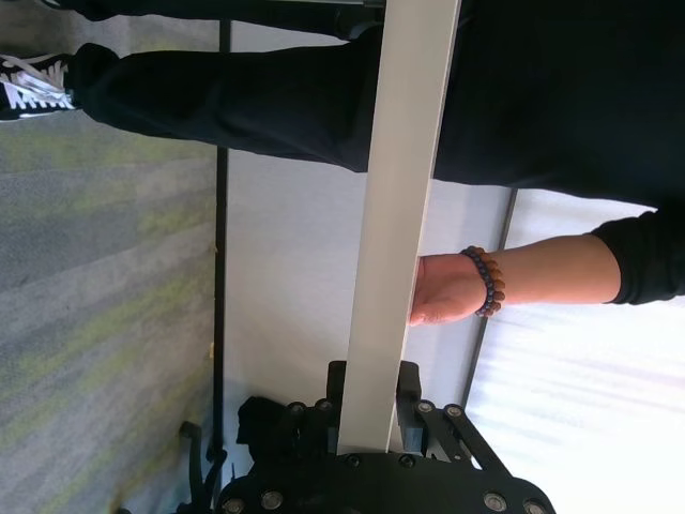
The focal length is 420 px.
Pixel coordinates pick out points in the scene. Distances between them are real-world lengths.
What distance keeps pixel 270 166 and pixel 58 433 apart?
97.0cm

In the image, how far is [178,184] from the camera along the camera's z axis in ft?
4.27

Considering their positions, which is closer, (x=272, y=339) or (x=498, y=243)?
(x=498, y=243)

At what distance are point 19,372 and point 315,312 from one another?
89.3 centimetres

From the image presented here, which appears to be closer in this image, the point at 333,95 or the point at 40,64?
the point at 333,95

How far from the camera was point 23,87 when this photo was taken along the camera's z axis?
28.14 inches

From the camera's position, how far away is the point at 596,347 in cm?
130.6

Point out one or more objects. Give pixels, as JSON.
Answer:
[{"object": "board", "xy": [401, 161]}]

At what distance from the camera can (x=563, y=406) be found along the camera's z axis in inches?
54.41

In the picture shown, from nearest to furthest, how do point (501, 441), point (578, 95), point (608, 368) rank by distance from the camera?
1. point (578, 95)
2. point (608, 368)
3. point (501, 441)

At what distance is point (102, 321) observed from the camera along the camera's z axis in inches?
42.98

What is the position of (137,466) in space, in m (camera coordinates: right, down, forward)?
(-0.663, 0.669, 1.352)

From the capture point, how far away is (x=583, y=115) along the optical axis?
0.49m

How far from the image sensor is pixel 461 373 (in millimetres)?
1483

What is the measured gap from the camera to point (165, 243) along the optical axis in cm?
129.5

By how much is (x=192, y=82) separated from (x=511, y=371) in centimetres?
126.7

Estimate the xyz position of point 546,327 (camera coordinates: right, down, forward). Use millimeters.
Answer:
(649, 216, 1336)

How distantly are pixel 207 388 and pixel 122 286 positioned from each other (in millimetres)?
729
